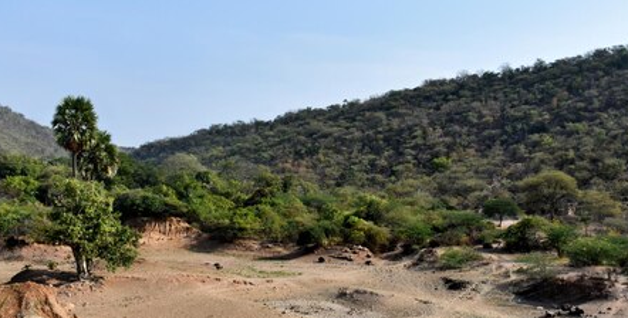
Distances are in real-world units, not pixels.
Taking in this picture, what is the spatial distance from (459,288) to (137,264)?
1339cm

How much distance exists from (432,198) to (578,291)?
3090 centimetres

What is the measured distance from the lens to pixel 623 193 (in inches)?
1812

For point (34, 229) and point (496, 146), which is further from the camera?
point (496, 146)

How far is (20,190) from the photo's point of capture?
1723 inches

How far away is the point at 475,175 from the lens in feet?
194

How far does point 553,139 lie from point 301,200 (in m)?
31.1

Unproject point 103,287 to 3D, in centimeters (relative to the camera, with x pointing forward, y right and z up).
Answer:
(2152, -696, -425)

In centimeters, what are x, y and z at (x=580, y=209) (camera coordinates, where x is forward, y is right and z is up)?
(4163, 1753, -332)

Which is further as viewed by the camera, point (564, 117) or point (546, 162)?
point (564, 117)

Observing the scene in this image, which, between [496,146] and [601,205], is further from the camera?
[496,146]

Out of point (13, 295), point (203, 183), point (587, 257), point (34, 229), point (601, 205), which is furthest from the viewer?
point (203, 183)

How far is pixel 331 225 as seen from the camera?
3470 centimetres

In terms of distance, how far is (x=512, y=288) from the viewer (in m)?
23.1

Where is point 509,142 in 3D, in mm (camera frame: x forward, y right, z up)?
(68368, 21036, 1756)

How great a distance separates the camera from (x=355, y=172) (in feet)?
227

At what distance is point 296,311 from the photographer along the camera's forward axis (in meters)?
19.5

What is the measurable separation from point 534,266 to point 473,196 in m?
27.8

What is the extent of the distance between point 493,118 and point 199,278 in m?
58.7

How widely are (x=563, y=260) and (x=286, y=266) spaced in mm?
12558

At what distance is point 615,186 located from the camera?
1852 inches

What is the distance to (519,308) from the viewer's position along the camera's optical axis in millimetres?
20571

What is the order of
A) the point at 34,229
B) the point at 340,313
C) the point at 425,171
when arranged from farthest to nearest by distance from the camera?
the point at 425,171, the point at 34,229, the point at 340,313
